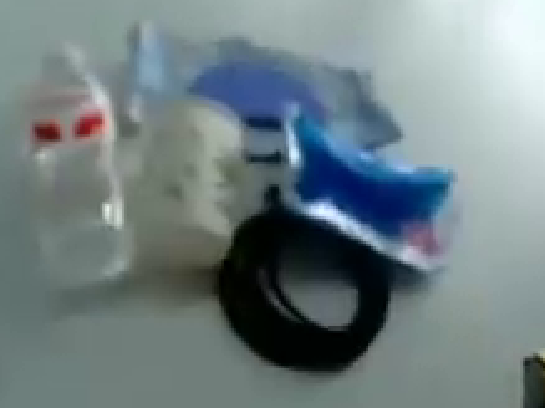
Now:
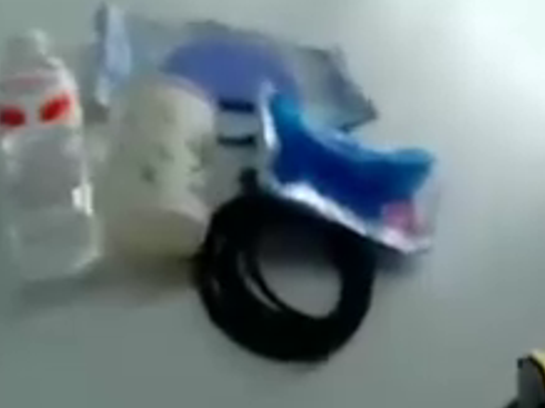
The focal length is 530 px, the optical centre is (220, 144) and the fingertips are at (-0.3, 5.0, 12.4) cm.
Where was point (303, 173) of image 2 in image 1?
[325, 192]
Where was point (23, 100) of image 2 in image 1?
[57, 116]
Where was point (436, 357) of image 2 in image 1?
[449, 370]
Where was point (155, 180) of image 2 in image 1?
[182, 196]
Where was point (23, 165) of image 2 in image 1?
[56, 178]
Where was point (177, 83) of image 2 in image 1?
[206, 104]
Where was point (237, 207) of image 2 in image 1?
[260, 224]
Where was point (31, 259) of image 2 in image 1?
[61, 269]
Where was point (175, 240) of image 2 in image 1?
[199, 253]
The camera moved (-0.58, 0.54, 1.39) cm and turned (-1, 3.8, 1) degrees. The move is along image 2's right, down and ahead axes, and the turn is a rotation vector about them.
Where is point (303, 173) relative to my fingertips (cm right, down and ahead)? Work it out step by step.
In image 1: (325, 192)
Lens distortion: too large to triangulate
Depth ~ 31.5 cm
Right of the camera = (x - centre x) * depth / focal length = (303 - 220) * 31.5 / 530 = 4.9 cm
Down from the camera = (y - centre y) * depth / focal length = (173 - 144) * 31.5 / 530 = 1.7 cm
Offset = (right, down, depth) - fingertips = (4.9, 1.7, 31.5) - (-0.3, 5.0, 12.4) = (5.2, -3.3, 19.1) cm
Would the fingertips close on that exact spot? no
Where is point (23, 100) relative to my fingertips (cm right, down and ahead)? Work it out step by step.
In image 1: (57, 116)
Lens distortion: too large to triangulate
Depth ~ 28.1 cm
Right of the camera ~ -11.0 cm
Down from the camera ~ -2.4 cm
Offset = (right, down, depth) - fingertips = (-11.0, -2.4, 28.1) - (-0.3, 5.0, 12.4) = (-10.7, -7.4, 15.7) cm
Would the fingertips close on that exact spot? no
